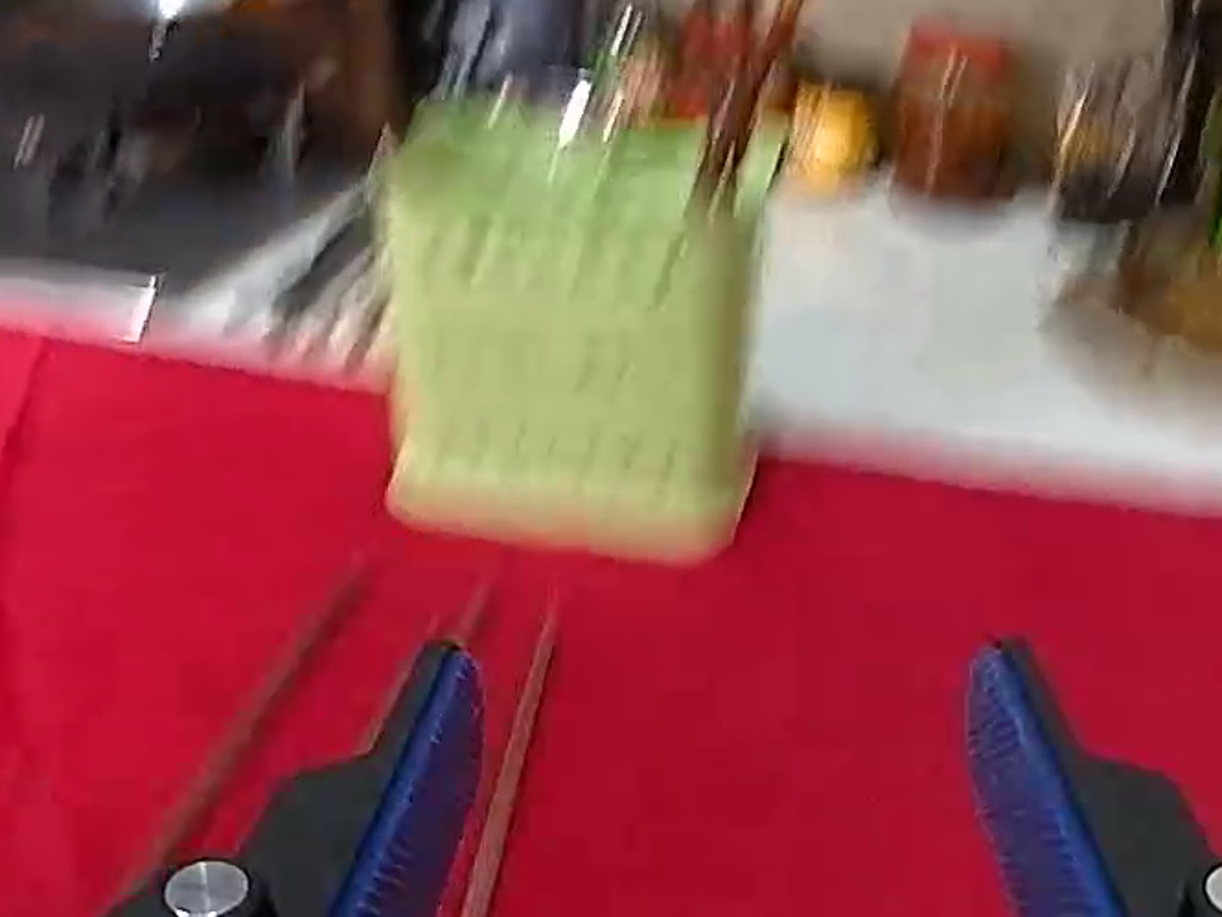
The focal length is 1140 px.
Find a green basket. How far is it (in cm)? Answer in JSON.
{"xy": [569, 312], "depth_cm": 39.5}
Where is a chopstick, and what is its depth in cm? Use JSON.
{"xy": [507, 794], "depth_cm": 31.1}
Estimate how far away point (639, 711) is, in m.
0.347
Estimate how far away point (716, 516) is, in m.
0.435
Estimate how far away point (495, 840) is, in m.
0.295
